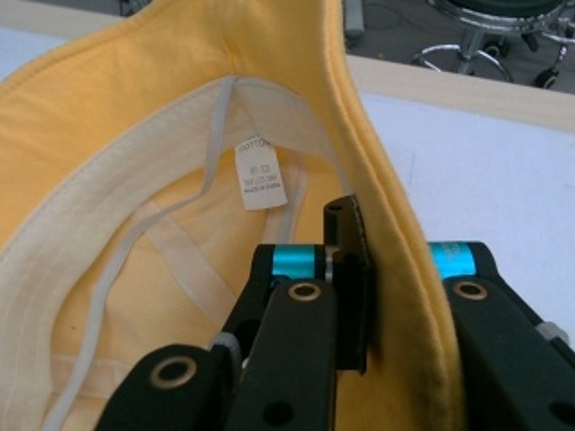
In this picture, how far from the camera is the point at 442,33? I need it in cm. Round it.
151 centimeters.
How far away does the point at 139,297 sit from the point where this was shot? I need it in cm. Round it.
19 centimeters.
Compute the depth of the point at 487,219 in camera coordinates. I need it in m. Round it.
0.21 meters.
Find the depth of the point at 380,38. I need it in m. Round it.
1.50 meters.
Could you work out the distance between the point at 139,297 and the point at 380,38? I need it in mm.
1571 millimeters.
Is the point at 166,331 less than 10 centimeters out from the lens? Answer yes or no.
No.
